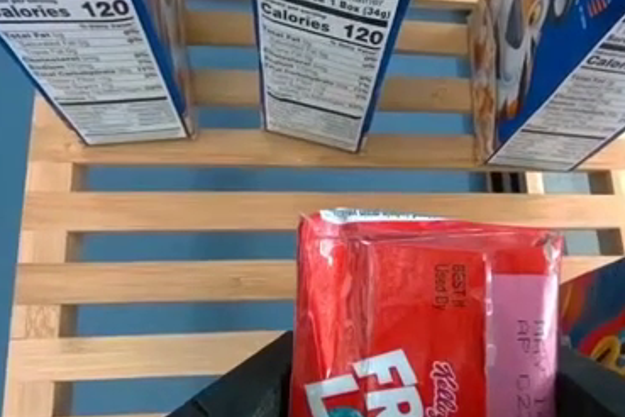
Is 33 mm of forward travel enough to carry the fingertips beyond the point where they line up with the blue cereal box at pixel (82,17)? (yes/no)
No
Which direction should the gripper move sideways to give the blue cereal box at pixel (82,17) a wide berth?
right
